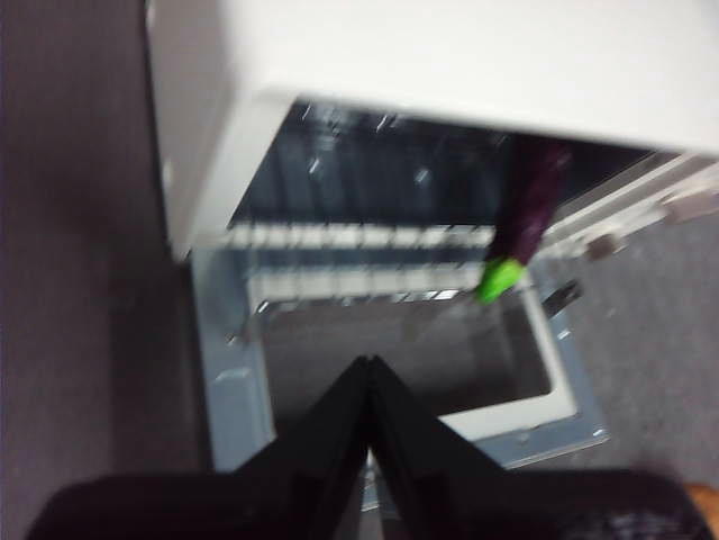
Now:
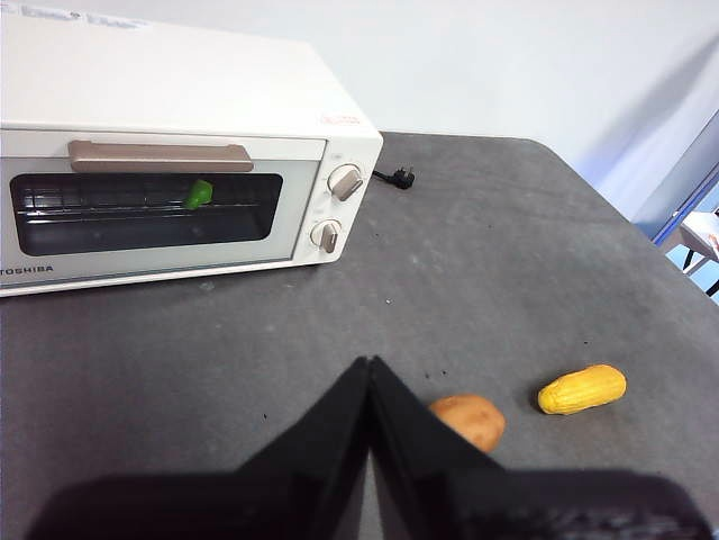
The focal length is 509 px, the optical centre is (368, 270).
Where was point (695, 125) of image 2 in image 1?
out of view
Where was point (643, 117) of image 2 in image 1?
out of view
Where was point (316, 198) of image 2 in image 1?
[632, 205]
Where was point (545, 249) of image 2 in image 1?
out of view
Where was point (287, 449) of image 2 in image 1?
on the gripper
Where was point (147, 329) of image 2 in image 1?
[361, 319]
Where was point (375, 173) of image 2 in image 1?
hidden
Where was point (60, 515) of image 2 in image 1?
on the gripper
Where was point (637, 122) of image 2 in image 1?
out of view
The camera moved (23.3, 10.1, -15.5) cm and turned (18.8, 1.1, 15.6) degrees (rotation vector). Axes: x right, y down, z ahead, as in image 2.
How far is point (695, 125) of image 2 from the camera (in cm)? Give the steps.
In image 1: out of view, so can't triangulate
Depth by eye ≈ 144.8 cm
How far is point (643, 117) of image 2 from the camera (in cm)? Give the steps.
In image 1: out of view, so can't triangulate
Depth by eye ≈ 131.0 cm
